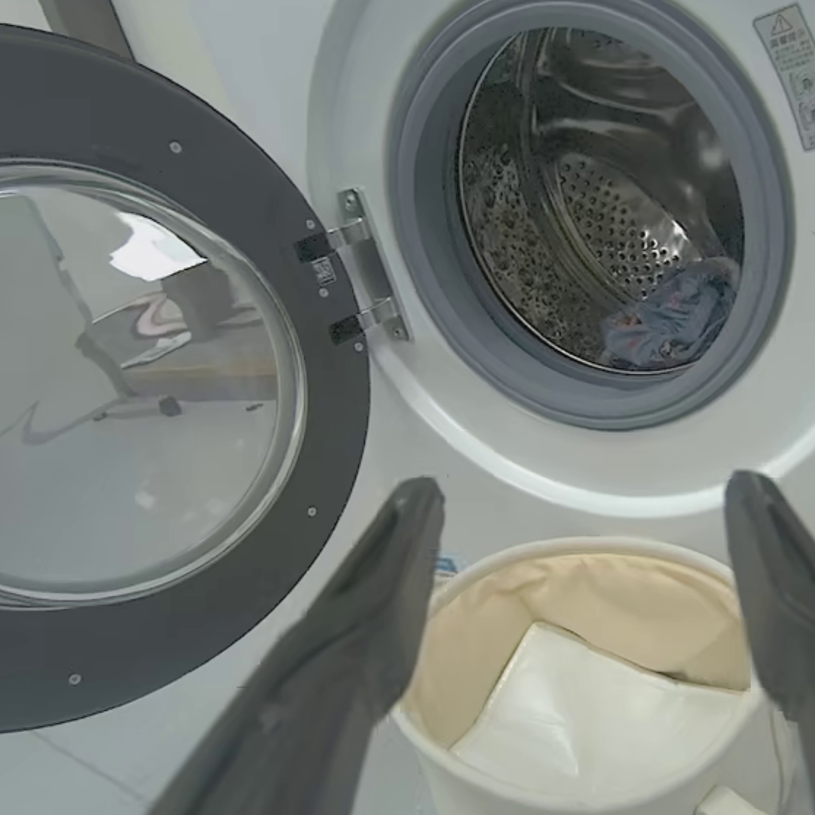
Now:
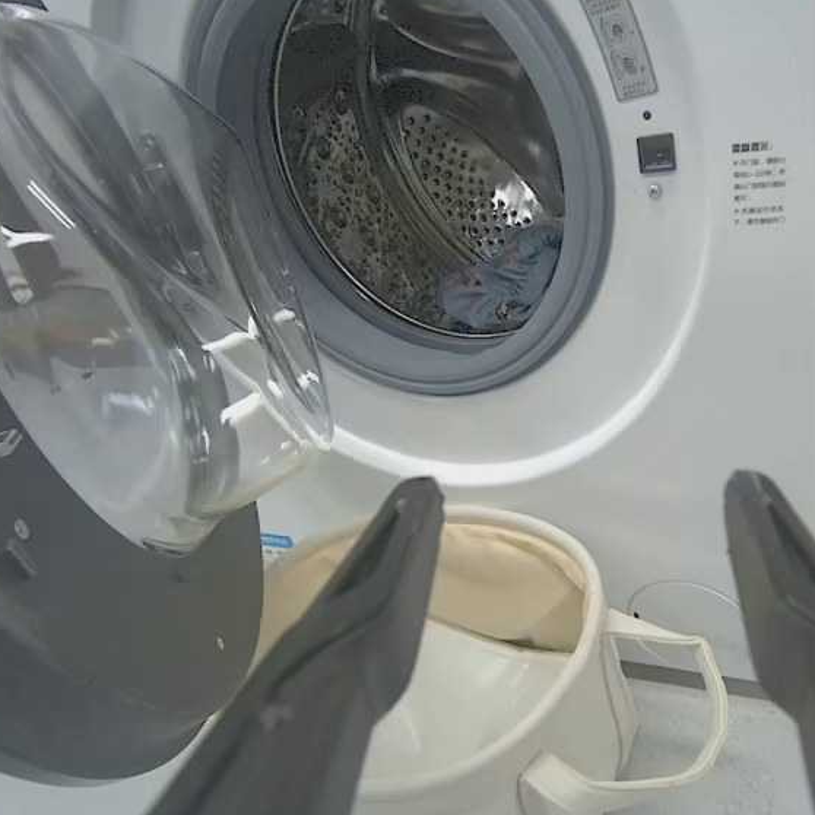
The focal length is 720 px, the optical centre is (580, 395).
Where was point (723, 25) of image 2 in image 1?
out of view
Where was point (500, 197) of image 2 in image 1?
[649, 237]
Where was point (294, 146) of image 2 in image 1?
[468, 196]
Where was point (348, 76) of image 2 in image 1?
[512, 129]
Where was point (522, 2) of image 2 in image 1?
[711, 61]
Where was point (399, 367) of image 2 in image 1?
[568, 402]
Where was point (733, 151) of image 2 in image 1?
out of view
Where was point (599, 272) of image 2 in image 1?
[775, 313]
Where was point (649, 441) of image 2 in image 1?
out of view
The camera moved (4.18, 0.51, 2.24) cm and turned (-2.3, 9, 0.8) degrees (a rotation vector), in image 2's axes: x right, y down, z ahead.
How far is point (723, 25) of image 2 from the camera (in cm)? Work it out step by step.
In image 1: out of view, so can't triangulate
Depth by eye ≈ 37.2 cm
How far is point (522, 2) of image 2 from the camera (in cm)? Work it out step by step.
In image 1: (711, 61)
Lens distortion: small
With the camera's turn undone = (711, 61) rotated by (2.3, -9, -0.8) degrees = (593, 30)
Disparity in x = 593 - 522 = 71 px
Pixels from centre = 593 - 580 = 13 px
Depth = (focal length * move right - pixels from centre * move ahead) / disparity = (720 * 4.18 - 13 * 2.24) / 71 = (3009.6 - 29.12) / 71 = 2980.48 / 71 = 42.0 cm
